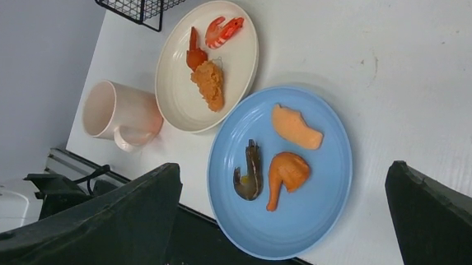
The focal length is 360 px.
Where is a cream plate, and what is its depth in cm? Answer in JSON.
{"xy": [187, 114], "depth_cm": 53.4}
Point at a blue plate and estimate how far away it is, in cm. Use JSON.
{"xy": [274, 234], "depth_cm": 41.6}
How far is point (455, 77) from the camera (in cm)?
34.9
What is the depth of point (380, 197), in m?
0.364
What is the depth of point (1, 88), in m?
0.669
